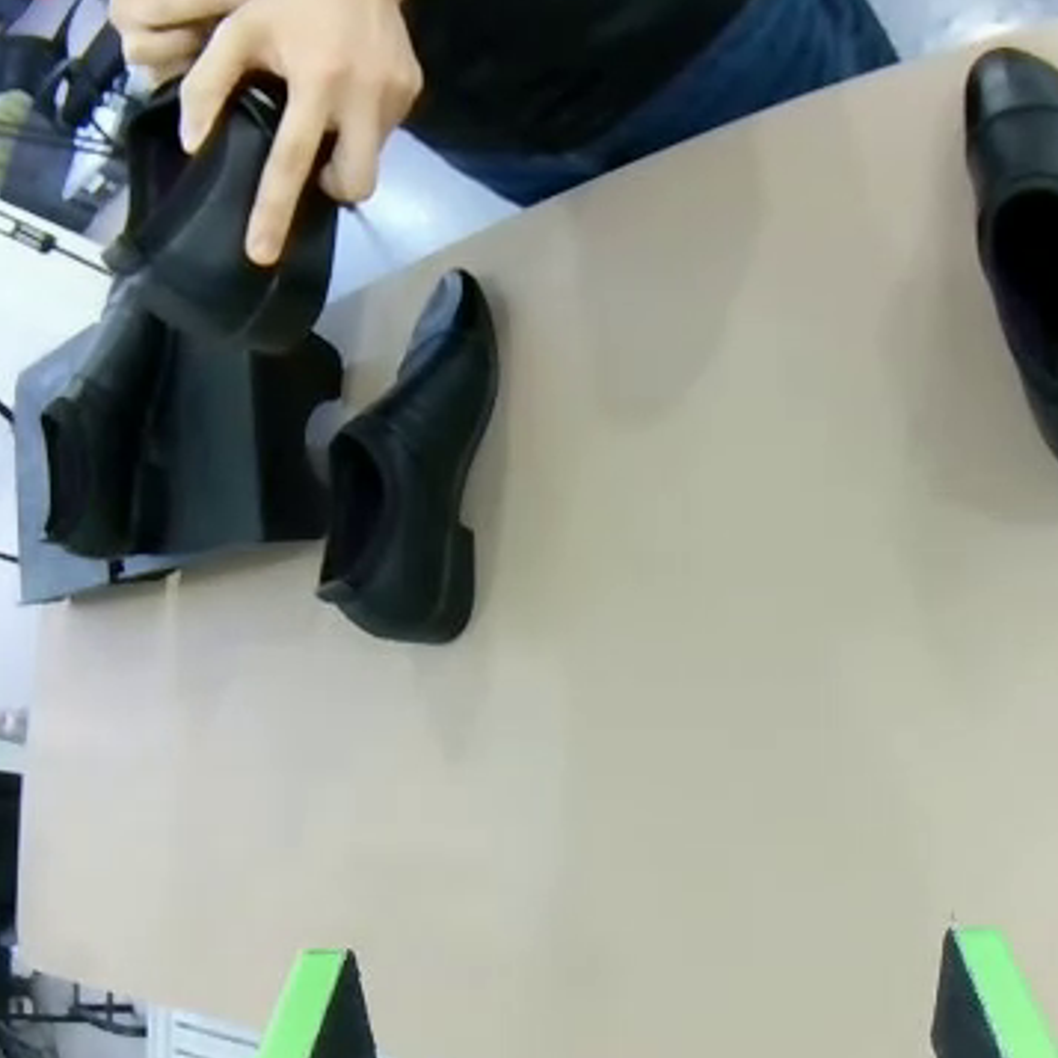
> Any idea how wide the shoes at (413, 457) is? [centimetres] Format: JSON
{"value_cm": 9.2}
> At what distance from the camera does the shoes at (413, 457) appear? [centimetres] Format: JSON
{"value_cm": 64.1}
